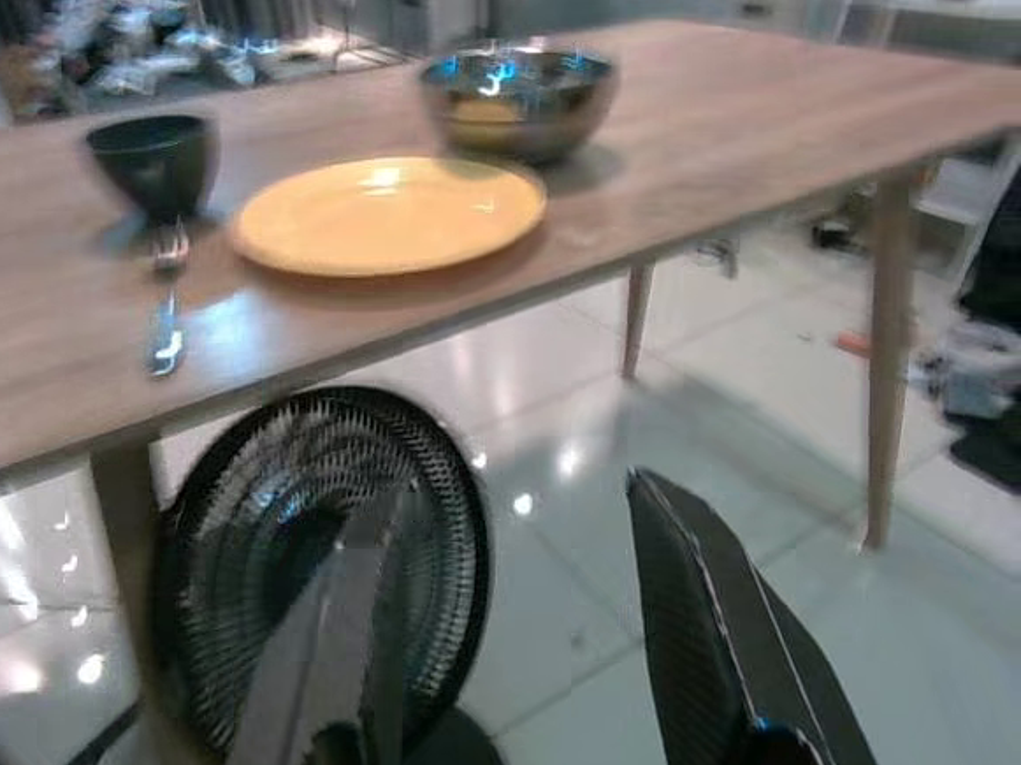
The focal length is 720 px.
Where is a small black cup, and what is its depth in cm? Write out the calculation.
Location: (153, 160)
Opposite edges: (110, 178), (216, 164)
Size in the image = sqrt((216 - 110)^2 + (178 - 164)^2) = 107 px
Actual size: about 6.9 cm
Depth = focal length * actual size / size in the image = 720 * 6.9 / 107 = 46.4 cm
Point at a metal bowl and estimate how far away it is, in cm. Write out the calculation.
Location: (517, 95)
Opposite edges: (421, 86), (605, 115)
Size in the image = sqrt((605 - 421)^2 + (115 - 86)^2) = 186 px
Actual size: about 14.1 cm
Depth = focal length * actual size / size in the image = 720 * 14.1 / 186 = 54.6 cm
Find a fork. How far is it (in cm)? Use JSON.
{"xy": [164, 319], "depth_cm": 38.8}
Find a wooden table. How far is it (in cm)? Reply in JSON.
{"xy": [687, 146], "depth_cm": 58.4}
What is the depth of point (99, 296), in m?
0.416
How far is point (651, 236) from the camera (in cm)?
44.7
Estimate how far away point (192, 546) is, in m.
0.455
